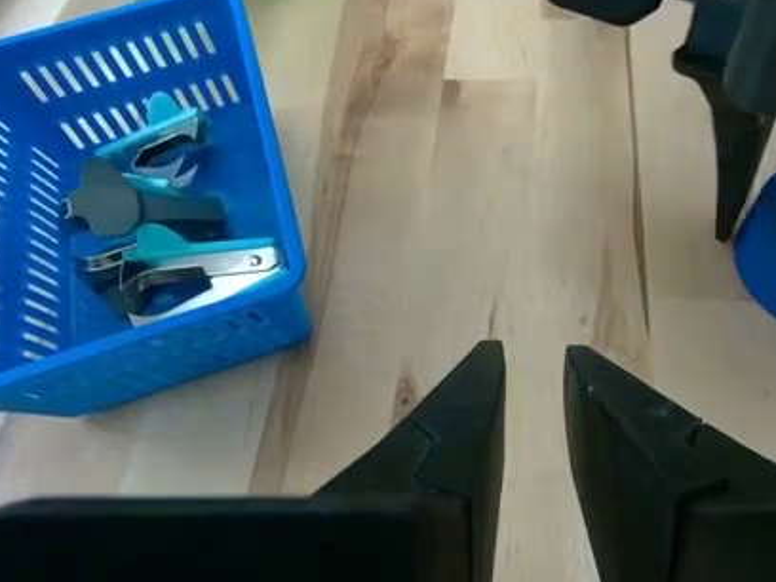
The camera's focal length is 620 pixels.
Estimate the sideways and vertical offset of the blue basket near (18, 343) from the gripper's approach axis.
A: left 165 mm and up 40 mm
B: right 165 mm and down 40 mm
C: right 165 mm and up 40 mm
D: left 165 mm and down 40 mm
D: left 165 mm and down 40 mm
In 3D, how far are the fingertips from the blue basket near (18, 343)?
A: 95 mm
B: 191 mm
B: 191 mm
